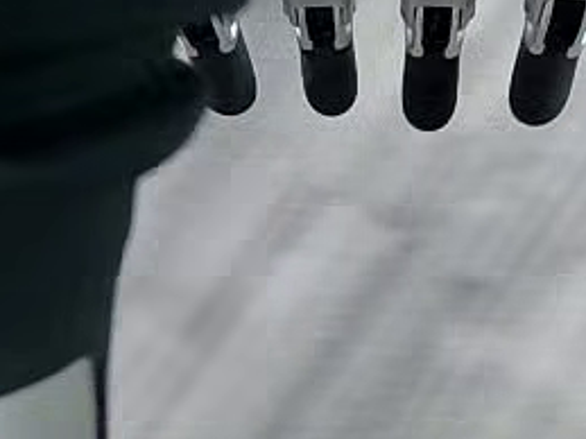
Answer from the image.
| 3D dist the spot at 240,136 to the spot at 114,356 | 9.6 inches |
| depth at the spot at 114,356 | 27.4 inches |
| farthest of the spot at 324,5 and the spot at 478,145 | the spot at 478,145 |
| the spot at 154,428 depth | 25.8 inches |
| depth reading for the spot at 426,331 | 23.5 inches |
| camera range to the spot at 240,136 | 28.6 inches |
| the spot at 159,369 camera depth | 26.5 inches |
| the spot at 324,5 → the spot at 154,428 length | 22.0 inches |
